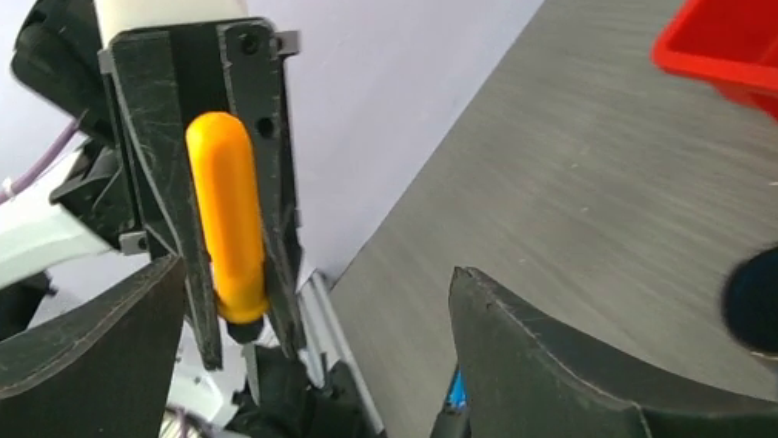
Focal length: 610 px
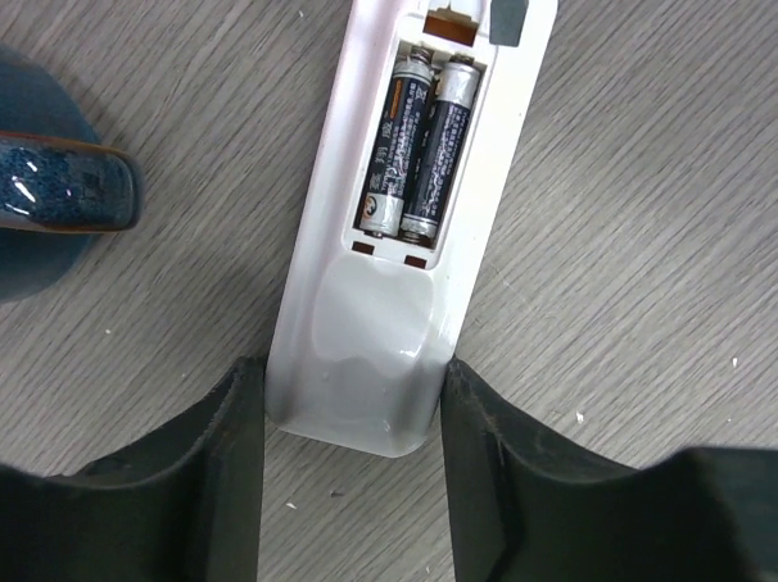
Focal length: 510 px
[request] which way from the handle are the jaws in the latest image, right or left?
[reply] right
